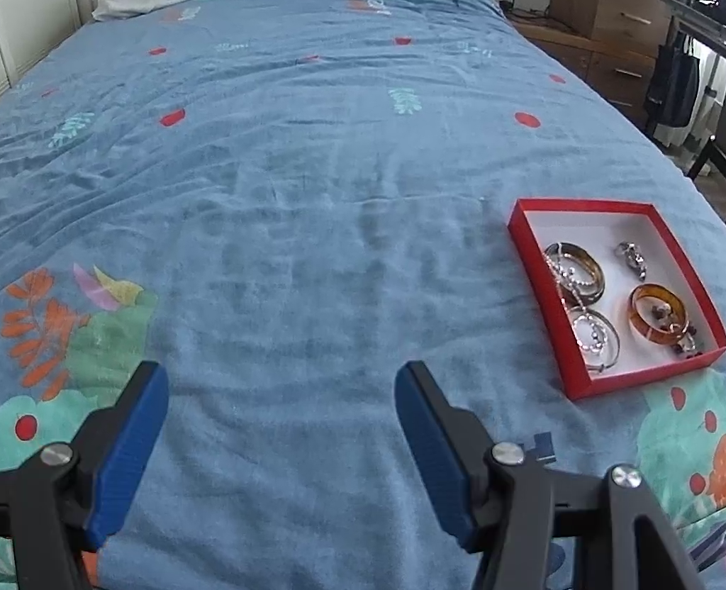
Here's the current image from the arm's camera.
In camera coordinates, the point at [437, 216] has a depth of 0.438 m.
Between the point at [480, 43] and the point at [19, 376], the one closer to the camera is the point at [19, 376].
Out of the point at [198, 318] and the point at [82, 406], the one further from the camera is the point at [198, 318].
The range from the camera to the point at [208, 357] is 0.325 m.
In camera coordinates, the point at [386, 338] has a depth of 0.349 m.
